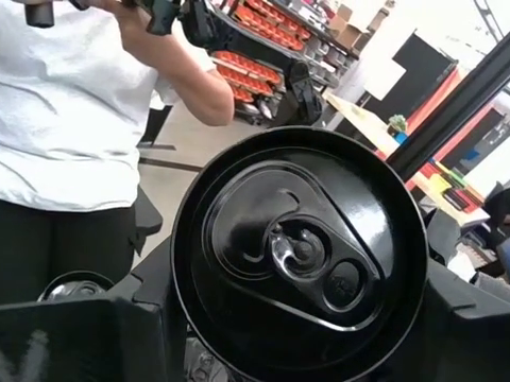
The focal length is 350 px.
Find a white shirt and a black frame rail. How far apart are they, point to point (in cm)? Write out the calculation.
White shirt: at (38, 93), depth ≈ 54.6 cm
Black frame rail: at (479, 88), depth ≈ 40.7 cm
Gap across the image ≈ 61.3 cm
Depth gap = 54.6 − 40.7 = 13.9 cm
Total distance = √(gap across the image² + depth gap²) = √(61.3² + 13.9²) = 62.9 cm
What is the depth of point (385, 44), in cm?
380.5
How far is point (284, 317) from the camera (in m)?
0.082
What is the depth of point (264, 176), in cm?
9.1
